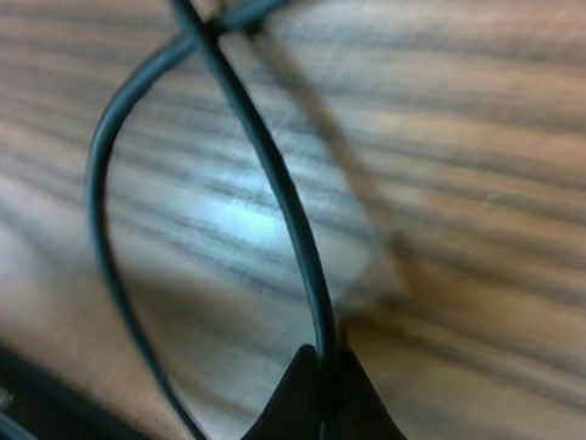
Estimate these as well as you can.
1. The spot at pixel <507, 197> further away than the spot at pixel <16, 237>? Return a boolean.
false
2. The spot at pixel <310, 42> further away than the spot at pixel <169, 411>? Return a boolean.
false
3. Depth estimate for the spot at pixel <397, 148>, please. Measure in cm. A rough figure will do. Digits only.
7
